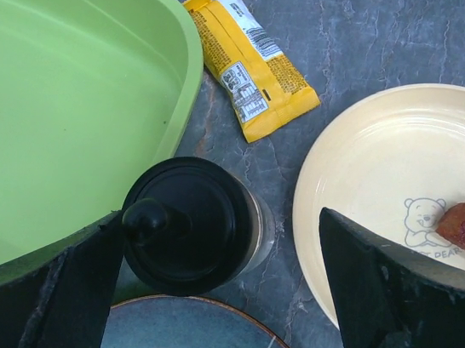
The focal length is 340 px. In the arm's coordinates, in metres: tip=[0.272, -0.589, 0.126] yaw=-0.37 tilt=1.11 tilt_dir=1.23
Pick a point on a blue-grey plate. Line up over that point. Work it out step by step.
Blue-grey plate: at (196, 338)
Going straight down, the gripper lands at: (221, 220)
Error right in the picture ≈ -0.026 m
Error up in the picture ≈ -0.070 m
Picture right, in the arm's axes = (cos(yaw), sin(yaw)) = (cos(-0.37), sin(-0.37)) = (0.932, -0.362)
Picture up, in the arm's axes = (-sin(yaw), cos(yaw)) = (0.362, 0.932)
Move = error right × picture right + error up × picture up = -0.026 × (0.932, -0.362) + (-0.070) × (0.362, 0.932) = (-0.050, -0.056) m
New position = tip + move = (0.272, -0.589) + (-0.050, -0.056) = (0.222, -0.645) m
Distance to move = √((-0.050)² + (-0.056)²) = 0.075 m
Lined up before moving (within 0.02 m)? 0.075 ≥ 0.02, so no
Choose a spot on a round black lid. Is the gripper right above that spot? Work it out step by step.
Round black lid: at (186, 216)
Going straight down, the gripper lands at: (221, 220)
Error right in the picture ≈ -0.008 m
Error up in the picture ≈ -0.003 m
Picture right, in the arm's axes = (cos(yaw), sin(yaw)) = (cos(-0.37), sin(-0.37)) = (0.932, -0.362)
Picture up, in the arm's axes = (-sin(yaw), cos(yaw)) = (0.362, 0.932)
Move = error right × picture right + error up × picture up = -0.008 × (0.932, -0.362) + (-0.003) × (0.362, 0.932) = (-0.009, 0.000) m
New position = tip + move = (0.272, -0.589) + (-0.009, 0.000) = (0.263, -0.589) m
Distance to move = √((-0.009)² + 0.000²) = 0.009 m
Lined up (within 0.02 m)? 0.009 < 0.02, so yes
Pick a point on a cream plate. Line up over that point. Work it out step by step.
Cream plate: at (407, 154)
Going straight down, the gripper lands at: (221, 220)
Error right in the picture ≈ 0.133 m
Error up in the picture ≈ 0.058 m
Picture right, in the arm's axes = (cos(yaw), sin(yaw)) = (cos(-0.37), sin(-0.37)) = (0.932, -0.362)
Picture up, in the arm's axes = (-sin(yaw), cos(yaw)) = (0.362, 0.932)
Move = error right × picture right + error up × picture up = 0.133 × (0.932, -0.362) + 0.058 × (0.362, 0.932) = (0.145, 0.006) m
New position = tip + move = (0.272, -0.589) + (0.145, 0.006) = (0.417, -0.583) m
Distance to move = √(0.145² + 0.006²) = 0.145 m
Lined up before moving (within 0.02 m)? 0.145 ≥ 0.02, so no
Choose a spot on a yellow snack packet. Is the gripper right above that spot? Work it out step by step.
Yellow snack packet: at (269, 93)
Going straight down, the gripper lands at: (221, 220)
Error right in the picture ≈ 0.030 m
Error up in the picture ≈ 0.106 m
Picture right, in the arm's axes = (cos(yaw), sin(yaw)) = (cos(-0.37), sin(-0.37)) = (0.932, -0.362)
Picture up, in the arm's axes = (-sin(yaw), cos(yaw)) = (0.362, 0.932)
Move = error right × picture right + error up × picture up = 0.030 × (0.932, -0.362) + 0.106 × (0.362, 0.932) = (0.066, 0.088) m
New position = tip + move = (0.272, -0.589) + (0.066, 0.088) = (0.338, -0.501) m
Distance to move = √(0.066² + 0.088²) = 0.110 m
Lined up (within 0.02 m)? 0.110 ≥ 0.02, so no
